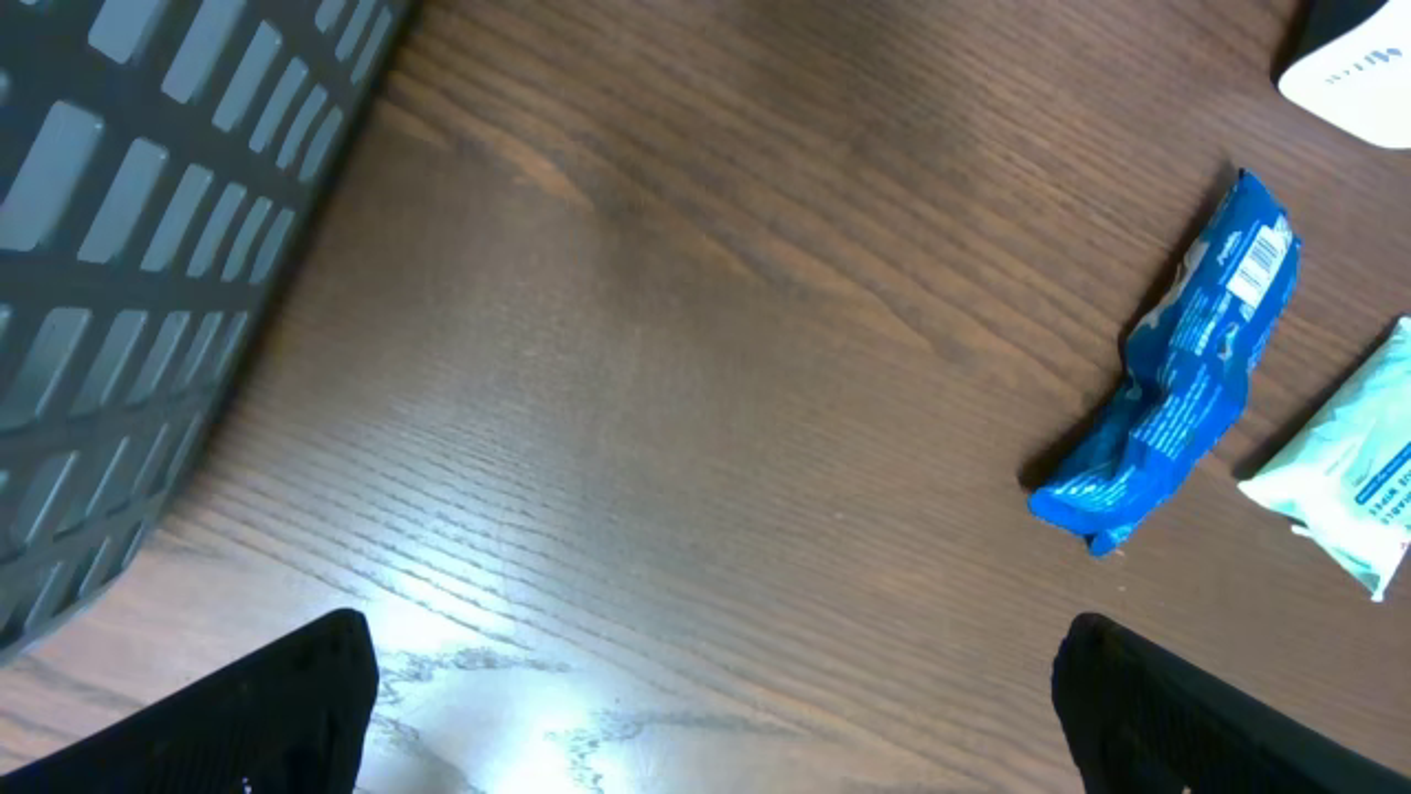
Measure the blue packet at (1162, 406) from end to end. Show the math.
Actual size ≈ 16.5 cm
Endpoints: (1077, 535), (1287, 221)
Size in the image = sqrt((1287 - 1077)^2 + (535 - 221)^2) = 378 px
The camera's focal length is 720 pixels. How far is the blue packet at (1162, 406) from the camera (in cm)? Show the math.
Distance from the camera = focal length * actual size / size in the image = 720 * 16.5 / 378 = 31.4 cm
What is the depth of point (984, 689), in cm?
33.6
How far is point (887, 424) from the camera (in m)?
0.318
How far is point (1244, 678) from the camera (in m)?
0.363
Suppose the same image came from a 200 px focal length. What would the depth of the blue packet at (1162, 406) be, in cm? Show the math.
Distance from the camera = focal length * actual size / size in the image = 200 * 16.5 / 378 = 8.7 cm
